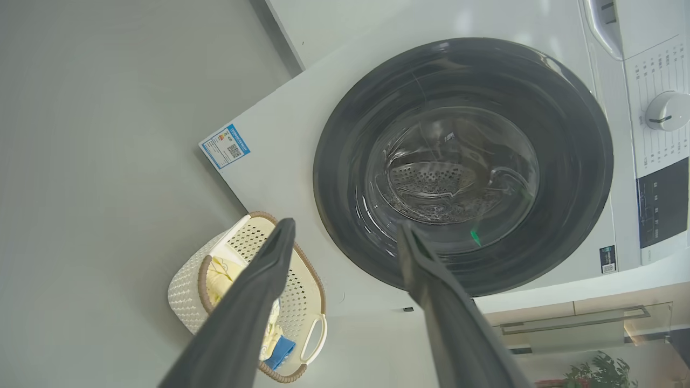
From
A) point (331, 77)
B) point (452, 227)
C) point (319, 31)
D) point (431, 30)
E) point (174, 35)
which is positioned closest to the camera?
point (431, 30)

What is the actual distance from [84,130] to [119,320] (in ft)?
0.995

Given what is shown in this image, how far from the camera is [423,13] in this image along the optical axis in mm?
362

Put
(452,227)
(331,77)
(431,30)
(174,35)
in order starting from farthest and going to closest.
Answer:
(174,35)
(452,227)
(331,77)
(431,30)

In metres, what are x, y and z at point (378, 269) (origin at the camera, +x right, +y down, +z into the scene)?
(0.077, 0.172, 0.560)

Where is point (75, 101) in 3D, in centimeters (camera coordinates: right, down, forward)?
(-43.3, -14.1, 41.5)

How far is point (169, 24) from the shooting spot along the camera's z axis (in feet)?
2.093

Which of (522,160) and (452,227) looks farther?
(452,227)

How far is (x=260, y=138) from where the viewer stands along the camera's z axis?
0.519 m

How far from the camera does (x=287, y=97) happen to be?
46.8 cm

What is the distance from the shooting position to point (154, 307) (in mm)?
423

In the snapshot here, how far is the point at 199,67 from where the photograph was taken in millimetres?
682

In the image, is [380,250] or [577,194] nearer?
[577,194]

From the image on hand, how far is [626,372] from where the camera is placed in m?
2.807

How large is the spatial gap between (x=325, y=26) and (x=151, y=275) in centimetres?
91.1

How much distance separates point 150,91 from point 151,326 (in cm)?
44.7

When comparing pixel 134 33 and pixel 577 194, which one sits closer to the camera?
pixel 577 194

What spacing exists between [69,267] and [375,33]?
1.770ft

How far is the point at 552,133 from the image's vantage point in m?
0.384

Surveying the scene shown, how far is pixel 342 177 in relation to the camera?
490 mm

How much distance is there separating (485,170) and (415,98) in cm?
18.7

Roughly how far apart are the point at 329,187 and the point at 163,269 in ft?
1.045

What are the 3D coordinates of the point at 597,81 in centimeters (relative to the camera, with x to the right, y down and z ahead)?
(35.1, -14.7, 34.8)
